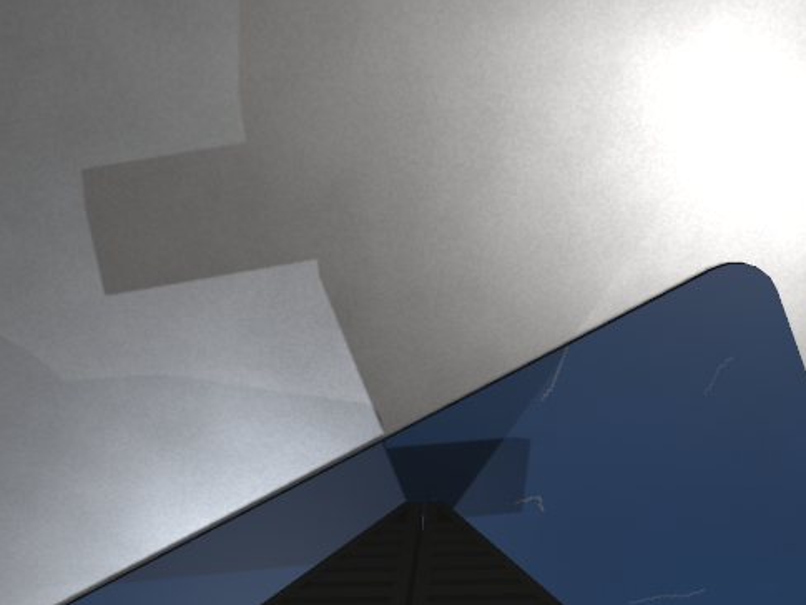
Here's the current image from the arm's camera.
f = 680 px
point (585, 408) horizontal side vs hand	Right
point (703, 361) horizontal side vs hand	Right
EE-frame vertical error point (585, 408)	1.0 inches up
